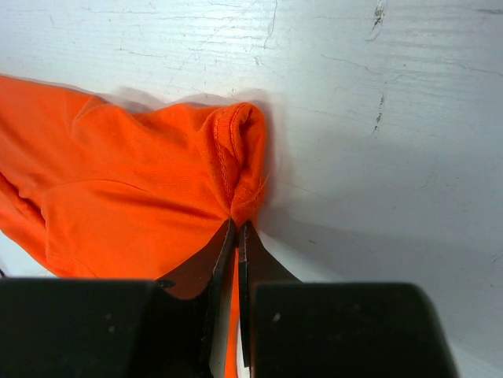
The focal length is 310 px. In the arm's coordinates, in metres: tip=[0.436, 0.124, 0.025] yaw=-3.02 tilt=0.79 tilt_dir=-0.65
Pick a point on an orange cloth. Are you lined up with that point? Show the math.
Orange cloth: pixel (112, 192)
Spot straight below the gripper: (249, 221)
Error right in the picture ~ -0.113 m
Error up in the picture ~ -0.007 m (measured parallel to the ground, though from here the point appears above the landing spot)
Picture right, in the arm's axes = (cos(yaw), sin(yaw)) = (cos(-3.02), sin(-3.02)) = (-0.993, -0.121)
Picture up, in the arm's axes = (-sin(yaw), cos(yaw)) = (0.121, -0.993)
Move = error right * picture right + error up * picture up = -0.113 * (-0.993, -0.121) + (-0.007) * (0.121, -0.993) = (0.111, 0.021) m
New position = tip + move = (0.436, 0.124) + (0.111, 0.021) = (0.547, 0.145) m
Distance to move = sqrt(0.111**2 + 0.021**2) = 0.113 m
Lined up (within 0.02 m)? 0.113 >= 0.02, so no
